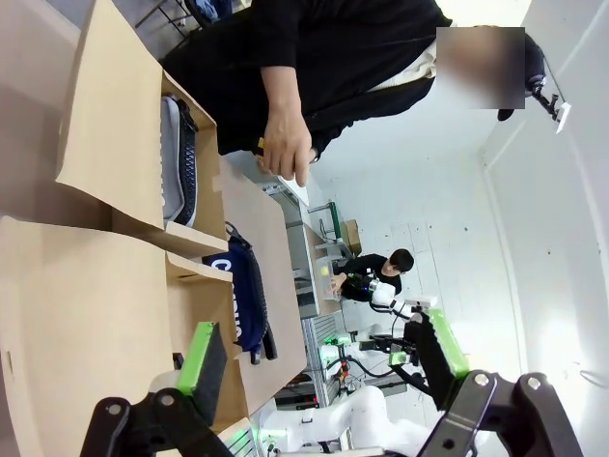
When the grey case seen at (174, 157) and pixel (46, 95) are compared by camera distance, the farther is the grey case seen at (174, 157).
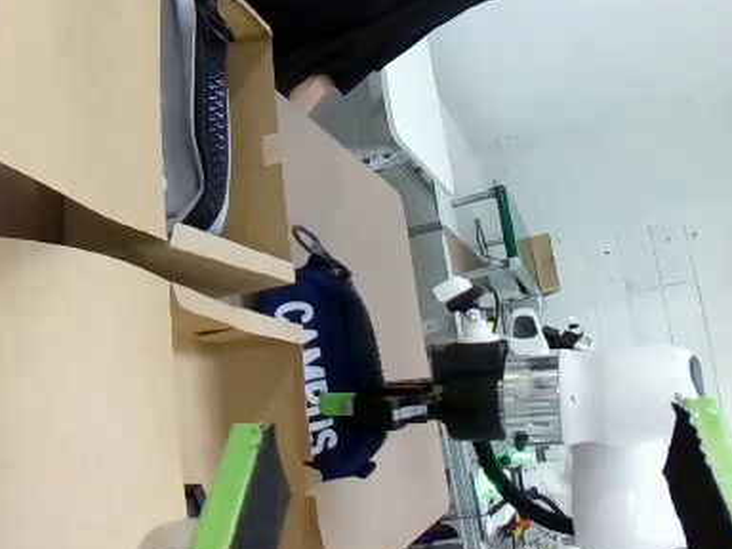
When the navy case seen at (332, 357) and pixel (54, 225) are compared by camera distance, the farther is the navy case seen at (332, 357).
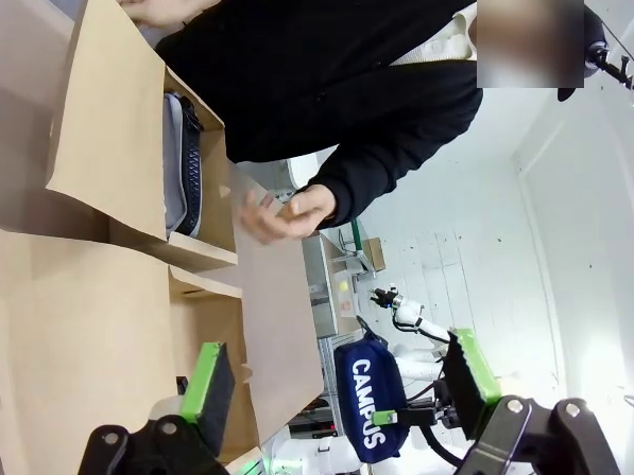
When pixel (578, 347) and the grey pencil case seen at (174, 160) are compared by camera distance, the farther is pixel (578, 347).
